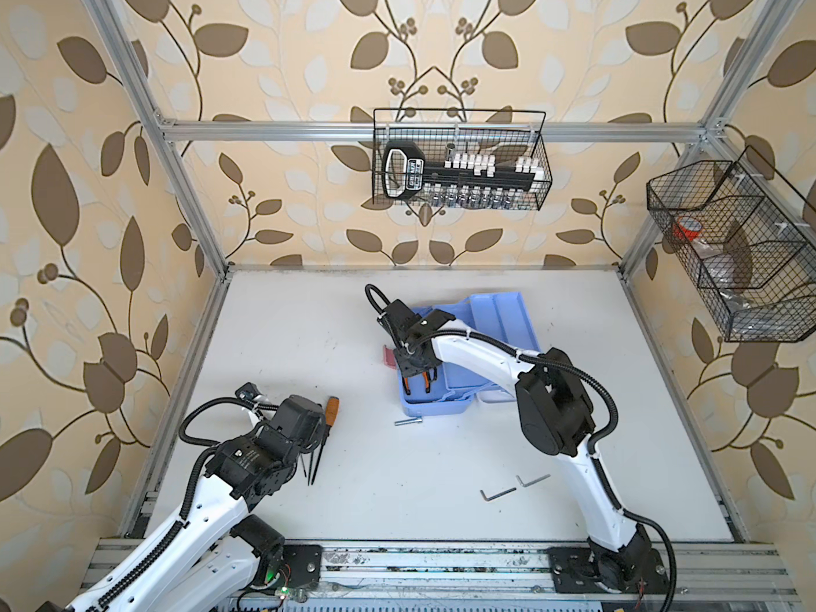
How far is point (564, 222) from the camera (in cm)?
113.4
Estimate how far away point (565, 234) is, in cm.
118.0
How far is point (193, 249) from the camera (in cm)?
114.6
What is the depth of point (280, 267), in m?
1.247
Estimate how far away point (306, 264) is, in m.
1.268
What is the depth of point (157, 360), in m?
0.975
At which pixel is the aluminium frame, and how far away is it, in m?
(220, 256), 1.230 m
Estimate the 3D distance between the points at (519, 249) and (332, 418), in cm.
70.0
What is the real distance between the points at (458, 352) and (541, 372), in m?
0.127
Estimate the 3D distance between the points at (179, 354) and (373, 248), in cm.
57.8
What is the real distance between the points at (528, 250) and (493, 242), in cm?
10.7
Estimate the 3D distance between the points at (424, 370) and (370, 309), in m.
0.188
